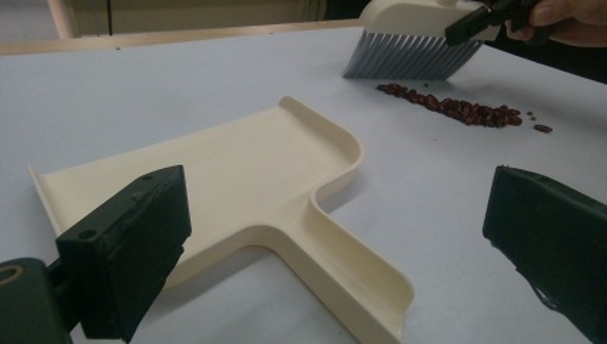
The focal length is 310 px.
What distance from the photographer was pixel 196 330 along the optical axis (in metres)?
0.12

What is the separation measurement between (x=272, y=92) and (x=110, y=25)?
4.302ft

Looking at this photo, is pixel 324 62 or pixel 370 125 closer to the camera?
pixel 370 125

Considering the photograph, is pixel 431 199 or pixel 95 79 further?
pixel 95 79

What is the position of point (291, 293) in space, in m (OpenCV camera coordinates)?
(-0.006, 0.054, 0.140)

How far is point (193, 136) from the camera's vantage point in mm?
217

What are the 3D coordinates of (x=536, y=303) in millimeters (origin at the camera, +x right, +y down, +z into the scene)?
(117, 66, 155)

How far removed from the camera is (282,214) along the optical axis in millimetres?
174

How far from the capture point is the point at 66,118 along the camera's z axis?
0.21 m

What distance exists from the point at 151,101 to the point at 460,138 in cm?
26.7

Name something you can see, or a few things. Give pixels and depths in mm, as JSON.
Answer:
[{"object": "bristles", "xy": [411, 58], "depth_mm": 342}]

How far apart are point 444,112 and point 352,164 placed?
17.4 centimetres

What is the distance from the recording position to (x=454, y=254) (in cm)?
17.2

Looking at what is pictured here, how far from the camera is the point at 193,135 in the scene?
21.8cm

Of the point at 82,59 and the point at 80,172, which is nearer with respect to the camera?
the point at 80,172

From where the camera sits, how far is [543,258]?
73 mm

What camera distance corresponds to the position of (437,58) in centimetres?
35.1

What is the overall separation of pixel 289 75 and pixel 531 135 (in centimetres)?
25.2
